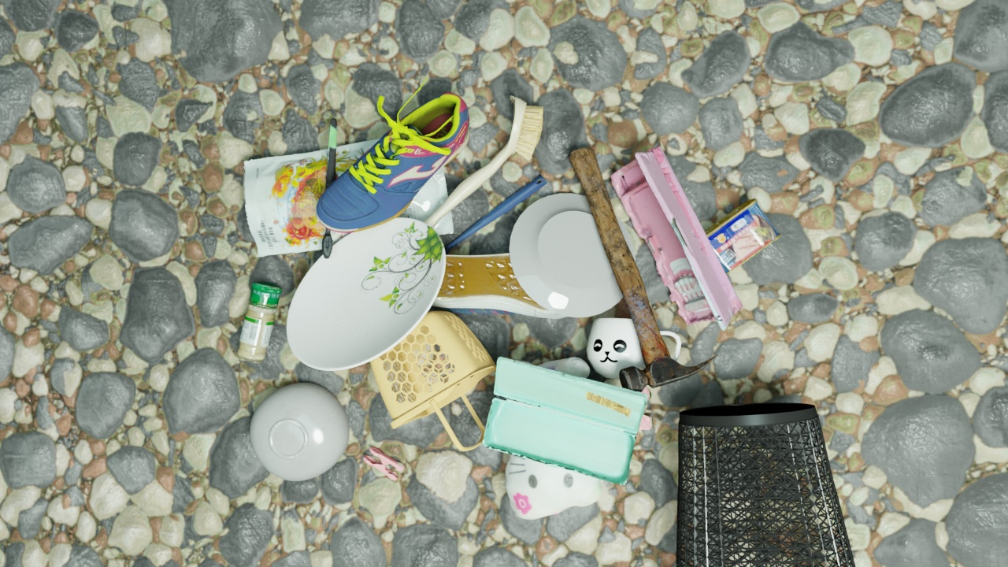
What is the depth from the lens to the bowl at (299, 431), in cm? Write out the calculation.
Opposite edges: (250, 431), (349, 431)
True size across the view ≈ 13.6 cm
Apparent size = 349 − 250 = 99 px
Focal length ≈ 720 px
Depth = focal length × true size ÷ apparent size = 720 × 13.6 ÷ 99 = 98.9 cm
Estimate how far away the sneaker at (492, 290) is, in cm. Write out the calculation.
Opposite edges: (434, 304), (565, 315)
True size across the view ≈ 17.6 cm
Apparent size = √((565 − 434)² + (315 − 304)²) = 131 px
Depth = focal length × true size ÷ apparent size = 720 × 17.6 ÷ 131 = 96.7 cm
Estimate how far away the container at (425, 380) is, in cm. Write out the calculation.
Opposite edges: (455, 314), (455, 447)
True size across the view ≈ 16.8 cm
Apparent size = 447 − 314 = 133 px
Depth = focal length × true size ÷ apparent size = 720 × 16.8 ÷ 133 = 90.9 cm
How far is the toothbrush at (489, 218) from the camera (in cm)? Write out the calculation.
Opposite edges: (445, 248), (545, 178)
True size across the view ≈ 16.6 cm
Apparent size = √((545 − 445)² + (248 − 178)²) = 122 px
Depth = focal length × true size ÷ apparent size = 720 × 16.6 ÷ 122 = 98.0 cm
